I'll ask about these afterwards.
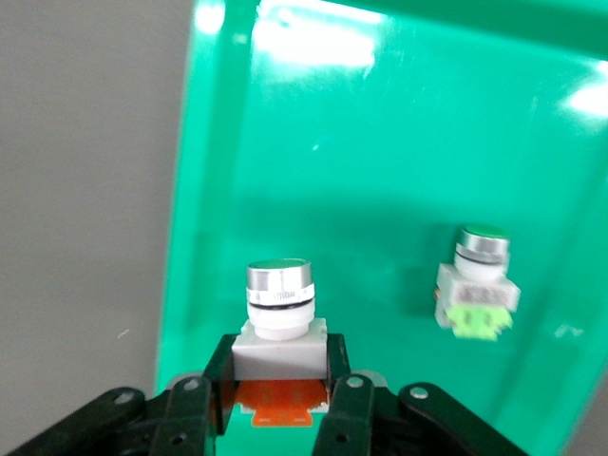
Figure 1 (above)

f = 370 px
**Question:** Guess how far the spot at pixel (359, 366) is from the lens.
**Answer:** roughly 258 mm

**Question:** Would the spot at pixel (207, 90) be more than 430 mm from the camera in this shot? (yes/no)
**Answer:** no

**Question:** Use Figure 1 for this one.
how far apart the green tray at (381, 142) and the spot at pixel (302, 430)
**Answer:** roughly 214 mm

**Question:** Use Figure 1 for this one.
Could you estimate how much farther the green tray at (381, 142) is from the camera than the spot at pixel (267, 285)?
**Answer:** roughly 70 mm

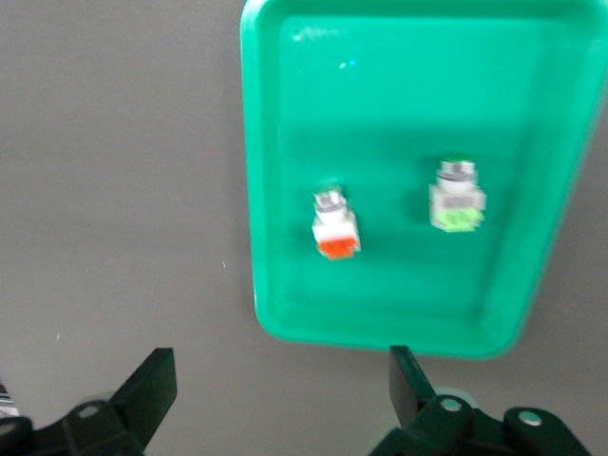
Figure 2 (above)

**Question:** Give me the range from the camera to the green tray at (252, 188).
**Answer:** roughly 324 mm

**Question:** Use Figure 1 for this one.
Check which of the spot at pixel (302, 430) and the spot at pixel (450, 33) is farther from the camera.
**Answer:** the spot at pixel (302, 430)

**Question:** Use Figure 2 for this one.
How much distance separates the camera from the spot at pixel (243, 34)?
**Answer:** roughly 268 mm

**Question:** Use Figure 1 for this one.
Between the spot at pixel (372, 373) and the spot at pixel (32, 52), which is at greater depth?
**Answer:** the spot at pixel (32, 52)

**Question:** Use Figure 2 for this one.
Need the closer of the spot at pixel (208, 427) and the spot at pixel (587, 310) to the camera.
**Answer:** the spot at pixel (587, 310)

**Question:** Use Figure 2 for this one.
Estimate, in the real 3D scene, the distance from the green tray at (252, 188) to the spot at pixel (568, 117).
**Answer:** roughly 252 mm

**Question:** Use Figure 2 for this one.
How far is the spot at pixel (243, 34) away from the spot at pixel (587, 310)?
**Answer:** roughly 412 mm

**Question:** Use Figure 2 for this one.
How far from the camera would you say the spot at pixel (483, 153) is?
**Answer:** roughly 315 mm

